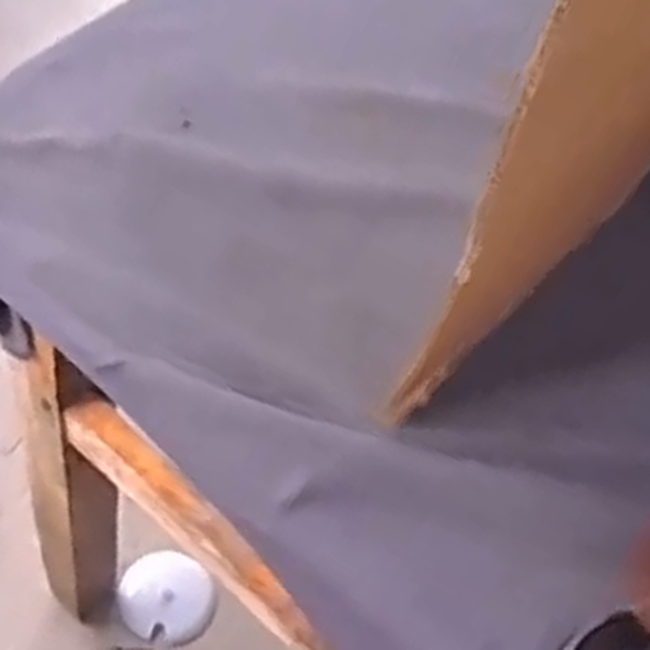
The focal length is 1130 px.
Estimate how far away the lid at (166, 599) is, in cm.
91.8
